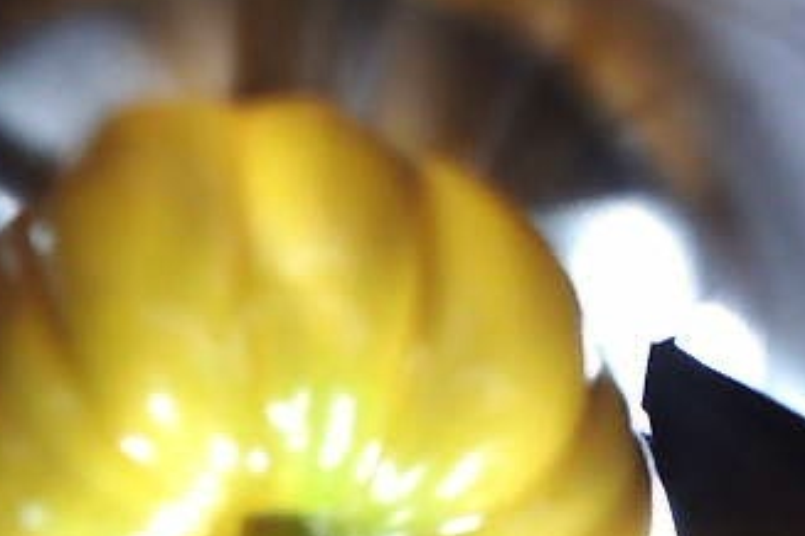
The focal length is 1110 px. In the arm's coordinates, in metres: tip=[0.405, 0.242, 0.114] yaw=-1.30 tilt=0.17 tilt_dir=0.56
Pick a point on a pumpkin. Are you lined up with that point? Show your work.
Pumpkin: pixel (276, 389)
Spot straight below the gripper: (267, 380)
Error right in the picture: about 0.001 m
Error up in the picture: about 0.012 m
Picture right, in the arm's axes = (cos(yaw), sin(yaw)) = (cos(-1.30), sin(-1.30)) = (0.267, -0.964)
Picture up, in the arm's axes = (-sin(yaw), cos(yaw)) = (0.964, 0.267)
Move = error right * picture right + error up * picture up = 0.001 * (0.267, -0.964) + 0.012 * (0.964, 0.267) = (0.012, 0.002) m
Target = tip + move = (0.405, 0.242) + (0.012, 0.002) = (0.417, 0.244) m
Length of the move = sqrt(0.012^2 + 0.002^2) = 0.012 m
Lined up (within 0.02 m)? 0.012 < 0.02, so yes
